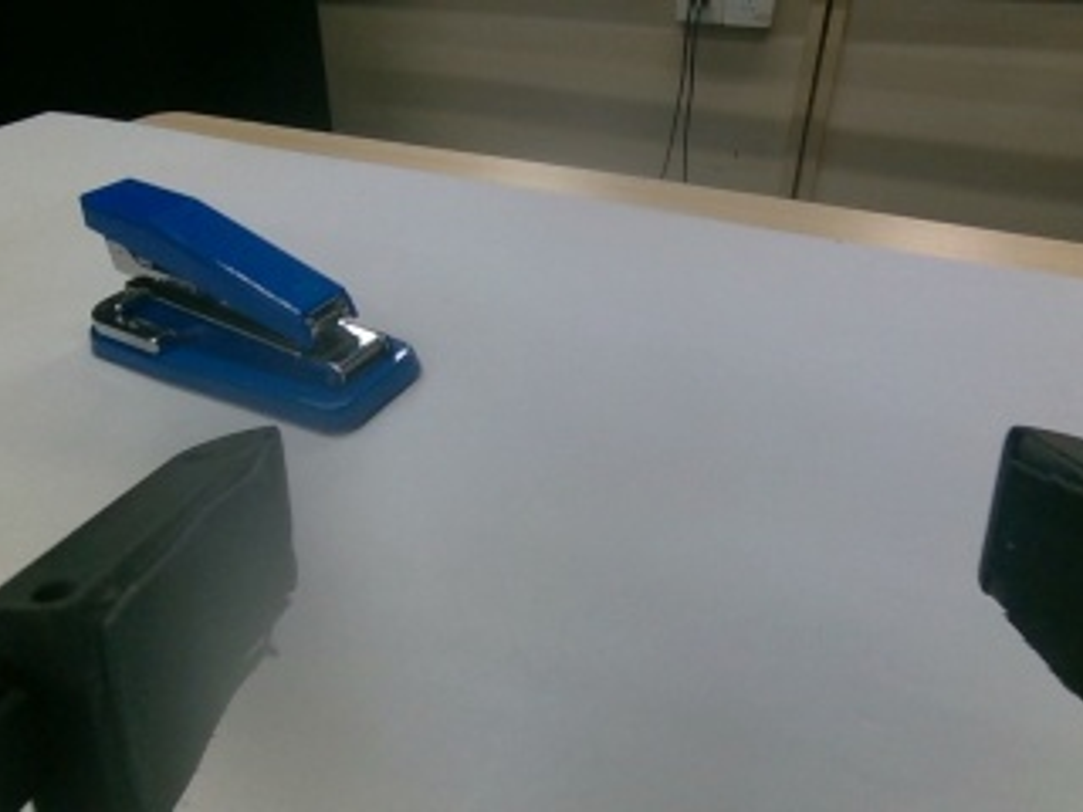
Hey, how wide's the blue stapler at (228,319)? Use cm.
Roughly 5.7cm.
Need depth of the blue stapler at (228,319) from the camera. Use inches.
Roughly 10.5in.
